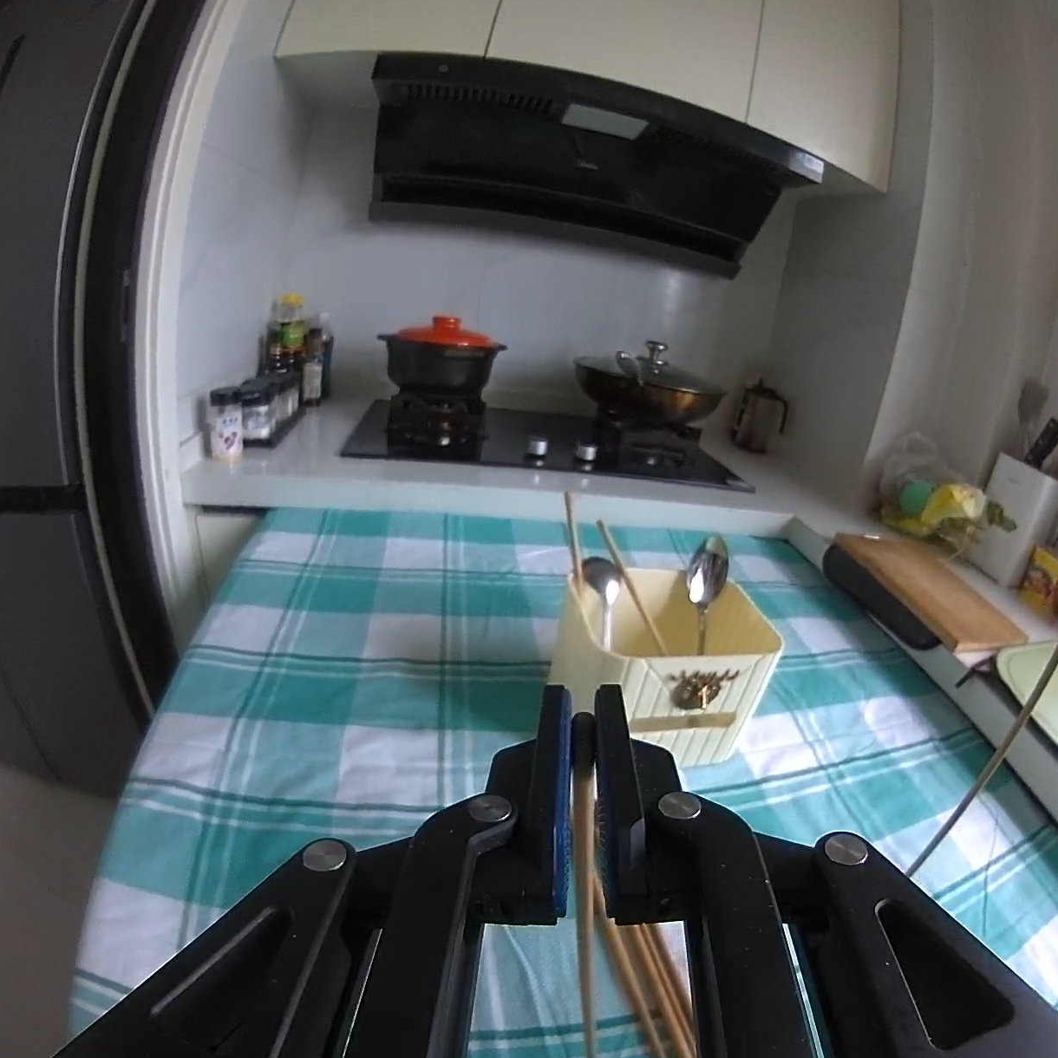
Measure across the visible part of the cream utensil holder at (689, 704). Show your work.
Physical size ≈ 17.6 cm
Edge pixels: (565, 598), (758, 701)
Size in pixels = √((758 − 565)² + (701 − 598)²) = 219 px
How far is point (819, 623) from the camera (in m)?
0.695
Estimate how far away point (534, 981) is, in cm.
24.9
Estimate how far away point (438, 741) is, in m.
0.411
